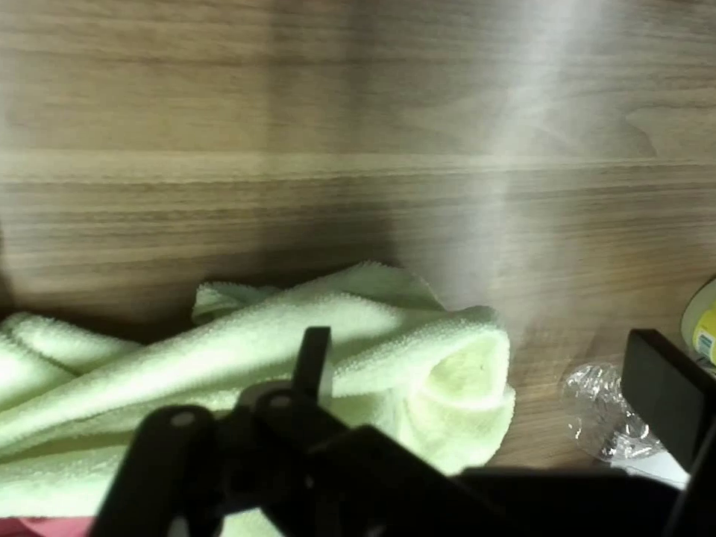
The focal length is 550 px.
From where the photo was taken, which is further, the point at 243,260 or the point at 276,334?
the point at 243,260

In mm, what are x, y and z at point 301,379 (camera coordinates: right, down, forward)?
(-13, 26, 127)

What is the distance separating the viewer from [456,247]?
285mm

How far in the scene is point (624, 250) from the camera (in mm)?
334

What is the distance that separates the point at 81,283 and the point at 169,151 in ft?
0.22

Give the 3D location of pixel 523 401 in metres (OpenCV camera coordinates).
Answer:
(0.116, 0.093, 0.376)

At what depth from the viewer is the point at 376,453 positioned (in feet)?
0.30

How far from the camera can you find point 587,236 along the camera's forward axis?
31.6cm

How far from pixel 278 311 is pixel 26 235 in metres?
0.10

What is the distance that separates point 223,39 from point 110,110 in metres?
0.05

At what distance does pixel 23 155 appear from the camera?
0.645 feet

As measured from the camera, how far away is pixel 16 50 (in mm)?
181

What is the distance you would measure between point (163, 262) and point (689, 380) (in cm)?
19.5

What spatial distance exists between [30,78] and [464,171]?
0.18 metres

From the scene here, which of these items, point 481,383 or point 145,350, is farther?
point 481,383

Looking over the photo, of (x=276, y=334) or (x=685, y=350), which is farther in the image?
(x=685, y=350)

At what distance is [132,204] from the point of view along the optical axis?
0.714 feet

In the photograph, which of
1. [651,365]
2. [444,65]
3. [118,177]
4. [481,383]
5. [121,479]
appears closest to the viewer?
[121,479]

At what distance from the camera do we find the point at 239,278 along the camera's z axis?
251 millimetres

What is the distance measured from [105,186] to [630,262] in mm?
299

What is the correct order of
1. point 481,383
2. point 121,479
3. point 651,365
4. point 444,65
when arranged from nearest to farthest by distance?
point 121,479 → point 651,365 → point 444,65 → point 481,383

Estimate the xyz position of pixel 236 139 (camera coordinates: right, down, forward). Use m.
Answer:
(-0.048, -0.051, 0.218)

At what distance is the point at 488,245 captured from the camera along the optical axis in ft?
0.96
